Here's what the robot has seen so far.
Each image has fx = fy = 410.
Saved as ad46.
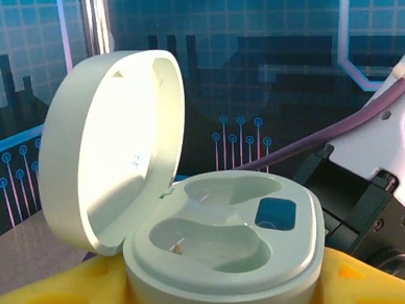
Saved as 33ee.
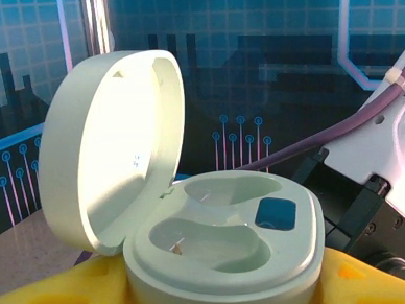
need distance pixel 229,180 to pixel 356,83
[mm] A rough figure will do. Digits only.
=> 660
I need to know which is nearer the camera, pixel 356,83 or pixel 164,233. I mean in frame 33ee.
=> pixel 164,233
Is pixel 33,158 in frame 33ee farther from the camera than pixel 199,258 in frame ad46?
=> yes
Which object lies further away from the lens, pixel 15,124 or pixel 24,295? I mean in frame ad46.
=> pixel 15,124
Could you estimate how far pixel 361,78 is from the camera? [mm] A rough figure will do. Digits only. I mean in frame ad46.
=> 693
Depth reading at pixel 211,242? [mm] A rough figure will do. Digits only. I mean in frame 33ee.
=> 83
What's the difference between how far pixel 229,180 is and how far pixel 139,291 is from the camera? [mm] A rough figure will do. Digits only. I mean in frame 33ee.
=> 34
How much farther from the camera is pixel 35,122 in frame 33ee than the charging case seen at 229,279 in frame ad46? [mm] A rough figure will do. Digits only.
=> 694
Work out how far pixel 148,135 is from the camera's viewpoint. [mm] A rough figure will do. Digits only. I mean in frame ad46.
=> 111
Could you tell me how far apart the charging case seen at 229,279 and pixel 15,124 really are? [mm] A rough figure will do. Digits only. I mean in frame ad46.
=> 734
